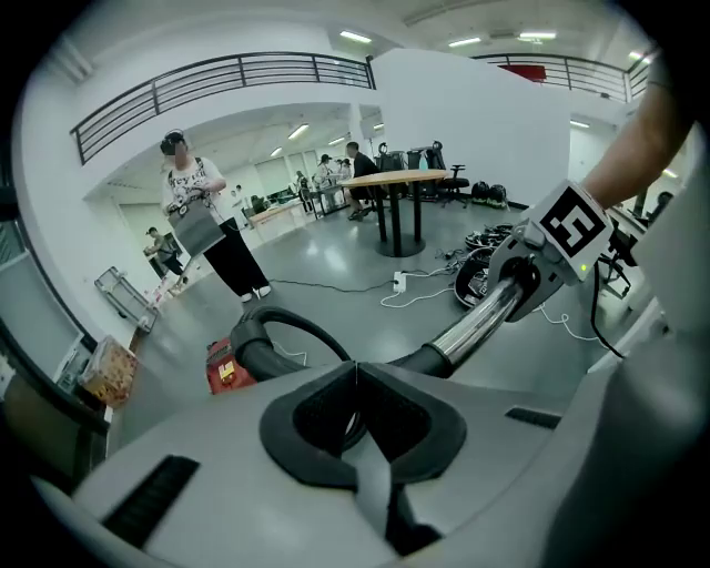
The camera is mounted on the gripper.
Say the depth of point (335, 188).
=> 3.44 metres
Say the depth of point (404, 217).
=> 2.53 metres
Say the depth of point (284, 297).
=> 1.47 metres
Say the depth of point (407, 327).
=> 1.00 metres
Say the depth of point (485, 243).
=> 1.39 metres
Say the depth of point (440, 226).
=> 2.05 metres
